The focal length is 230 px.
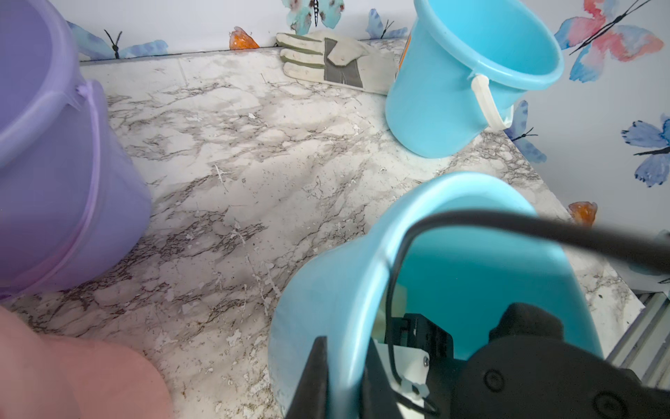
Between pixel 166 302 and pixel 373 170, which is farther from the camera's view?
pixel 373 170

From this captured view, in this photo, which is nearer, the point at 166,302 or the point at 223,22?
the point at 166,302

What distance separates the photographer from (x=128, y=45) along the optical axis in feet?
1.25

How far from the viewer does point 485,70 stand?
0.860 feet

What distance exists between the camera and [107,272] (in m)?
0.25

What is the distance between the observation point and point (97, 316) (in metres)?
0.23

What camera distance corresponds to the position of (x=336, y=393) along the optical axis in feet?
0.21

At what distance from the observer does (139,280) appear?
0.25 meters

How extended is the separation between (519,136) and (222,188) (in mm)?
661

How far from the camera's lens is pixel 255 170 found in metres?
0.34

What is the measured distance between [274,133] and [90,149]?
0.764 feet

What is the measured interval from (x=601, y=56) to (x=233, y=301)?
71.7 centimetres

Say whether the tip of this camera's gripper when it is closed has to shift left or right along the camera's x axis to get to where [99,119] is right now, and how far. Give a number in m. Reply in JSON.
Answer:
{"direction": "left", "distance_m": 0.152}

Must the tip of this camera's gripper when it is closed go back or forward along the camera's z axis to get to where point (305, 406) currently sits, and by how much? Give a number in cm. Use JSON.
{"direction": "back", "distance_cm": 3.0}

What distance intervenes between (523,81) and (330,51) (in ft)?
1.16

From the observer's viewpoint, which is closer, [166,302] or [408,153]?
[166,302]

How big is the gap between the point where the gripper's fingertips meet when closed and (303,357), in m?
0.03

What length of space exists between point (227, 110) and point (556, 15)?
63.9cm

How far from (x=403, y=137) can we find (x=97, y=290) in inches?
17.47

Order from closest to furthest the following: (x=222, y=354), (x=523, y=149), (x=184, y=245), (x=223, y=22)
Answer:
(x=222, y=354), (x=184, y=245), (x=223, y=22), (x=523, y=149)

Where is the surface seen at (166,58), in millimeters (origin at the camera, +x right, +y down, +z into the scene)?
(-281, -236, 383)

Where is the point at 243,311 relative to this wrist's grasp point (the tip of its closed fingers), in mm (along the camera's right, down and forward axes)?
(-107, 53, 169)

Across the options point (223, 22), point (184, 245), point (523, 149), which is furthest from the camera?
point (523, 149)

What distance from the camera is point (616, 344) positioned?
1.189 feet

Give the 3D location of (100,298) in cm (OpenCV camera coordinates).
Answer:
(-24.3, 8.1, 23.9)

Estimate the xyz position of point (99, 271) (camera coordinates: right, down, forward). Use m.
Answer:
(-0.232, 0.052, 0.227)

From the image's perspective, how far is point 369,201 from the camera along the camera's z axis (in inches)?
14.31
